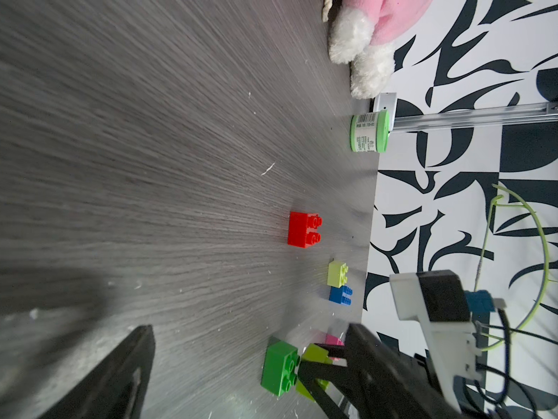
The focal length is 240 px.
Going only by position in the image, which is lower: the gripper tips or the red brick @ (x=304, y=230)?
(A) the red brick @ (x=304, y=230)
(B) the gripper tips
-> (B) the gripper tips
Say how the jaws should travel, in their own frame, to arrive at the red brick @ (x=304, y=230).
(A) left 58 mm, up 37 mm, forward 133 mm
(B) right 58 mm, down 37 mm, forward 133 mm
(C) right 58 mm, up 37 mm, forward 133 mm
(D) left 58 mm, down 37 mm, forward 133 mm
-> (B) right 58 mm, down 37 mm, forward 133 mm
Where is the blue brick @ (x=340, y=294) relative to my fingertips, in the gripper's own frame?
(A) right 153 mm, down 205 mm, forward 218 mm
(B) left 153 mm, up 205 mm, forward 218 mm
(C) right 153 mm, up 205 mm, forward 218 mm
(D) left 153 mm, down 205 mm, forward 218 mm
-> (A) right 153 mm, down 205 mm, forward 218 mm
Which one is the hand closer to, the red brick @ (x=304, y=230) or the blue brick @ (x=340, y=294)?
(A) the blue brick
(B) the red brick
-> (B) the red brick
